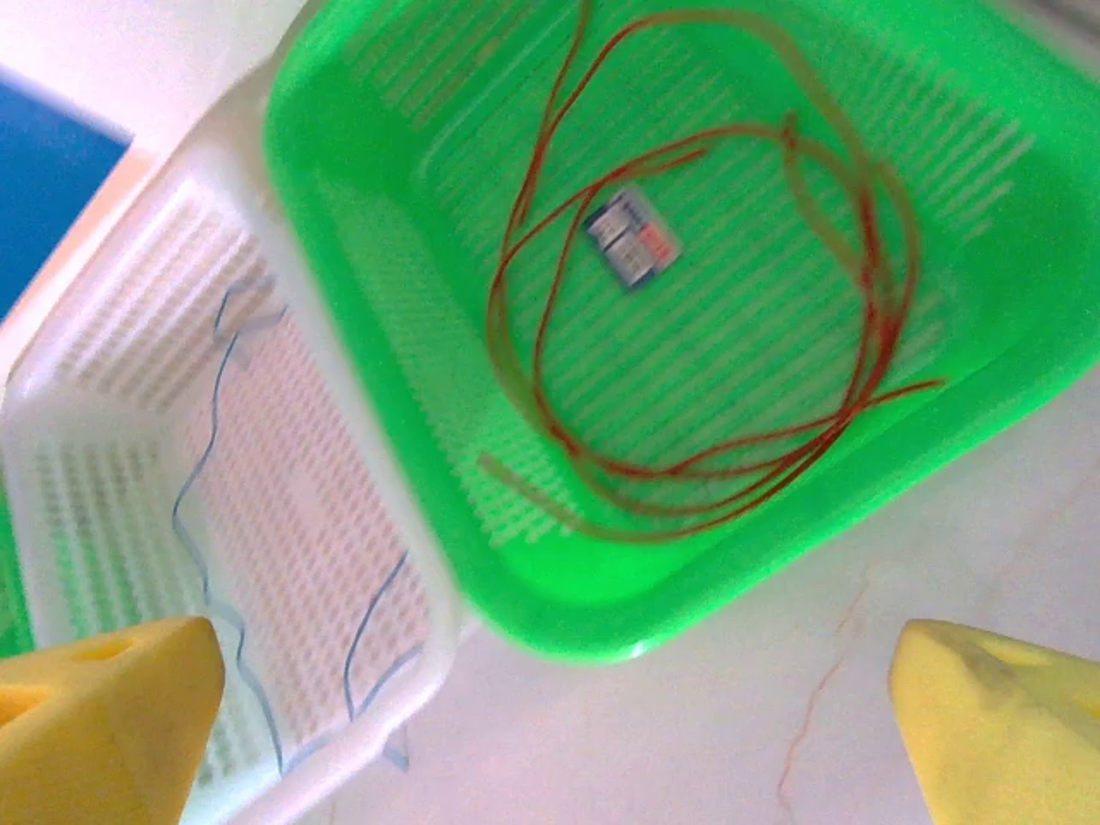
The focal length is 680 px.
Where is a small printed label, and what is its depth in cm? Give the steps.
Position in the image: (628, 232)
Opposite edges: (606, 257), (659, 217)
Apparent size = √((659 − 606)² + (257 − 217)²) = 66 px
Actual size ≈ 3.5 cm
Depth = focal length × actual size ÷ apparent size = 680 × 3.5 ÷ 66 = 36.1 cm
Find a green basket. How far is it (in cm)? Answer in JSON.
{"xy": [406, 102], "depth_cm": 41.7}
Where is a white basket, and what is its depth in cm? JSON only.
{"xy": [200, 464], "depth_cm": 49.7}
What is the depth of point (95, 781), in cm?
7.1
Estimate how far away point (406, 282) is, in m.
0.369
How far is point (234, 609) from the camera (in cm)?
45.2
